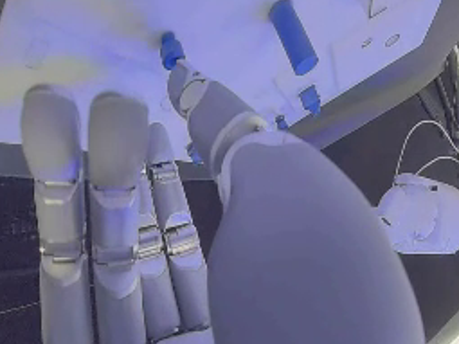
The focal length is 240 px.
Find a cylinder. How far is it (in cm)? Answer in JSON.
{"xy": [301, 54], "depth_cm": 12.8}
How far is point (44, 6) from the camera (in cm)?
8.7
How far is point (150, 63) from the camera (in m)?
0.157
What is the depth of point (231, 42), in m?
0.171
